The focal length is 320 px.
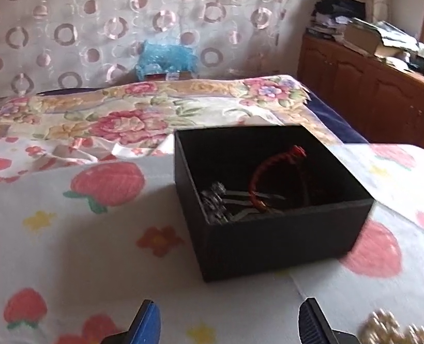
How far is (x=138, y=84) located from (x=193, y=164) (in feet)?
3.899

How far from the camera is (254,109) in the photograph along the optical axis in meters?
1.252

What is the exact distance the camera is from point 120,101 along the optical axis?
124.3 cm

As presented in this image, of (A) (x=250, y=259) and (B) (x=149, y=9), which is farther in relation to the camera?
(B) (x=149, y=9)

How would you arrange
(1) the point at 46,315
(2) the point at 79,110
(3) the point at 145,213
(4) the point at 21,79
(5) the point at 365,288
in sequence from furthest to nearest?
(4) the point at 21,79, (2) the point at 79,110, (3) the point at 145,213, (5) the point at 365,288, (1) the point at 46,315

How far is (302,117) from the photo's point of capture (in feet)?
4.010

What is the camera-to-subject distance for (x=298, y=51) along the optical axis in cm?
219.6

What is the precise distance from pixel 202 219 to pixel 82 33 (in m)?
1.974

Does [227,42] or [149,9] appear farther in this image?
[227,42]

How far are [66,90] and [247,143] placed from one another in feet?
4.130

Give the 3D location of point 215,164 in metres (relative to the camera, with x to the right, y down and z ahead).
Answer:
(0.003, -0.007, 0.299)

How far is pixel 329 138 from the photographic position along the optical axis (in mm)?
1090

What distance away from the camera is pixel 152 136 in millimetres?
1003

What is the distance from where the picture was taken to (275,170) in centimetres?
32.0

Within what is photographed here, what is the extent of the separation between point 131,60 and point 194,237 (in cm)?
196.4

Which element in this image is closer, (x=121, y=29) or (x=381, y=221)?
(x=381, y=221)

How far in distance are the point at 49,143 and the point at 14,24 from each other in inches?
49.27

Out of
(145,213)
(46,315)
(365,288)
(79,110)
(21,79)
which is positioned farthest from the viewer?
(21,79)

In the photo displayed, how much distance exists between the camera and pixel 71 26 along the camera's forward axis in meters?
1.694

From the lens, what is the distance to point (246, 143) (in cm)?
29.9

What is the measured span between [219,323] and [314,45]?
2.235 meters

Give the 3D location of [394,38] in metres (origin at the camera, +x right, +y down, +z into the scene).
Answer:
(0.991, -0.799, 1.464)

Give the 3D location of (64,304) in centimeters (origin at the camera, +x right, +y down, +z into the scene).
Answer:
(-10.3, 8.6, 18.8)
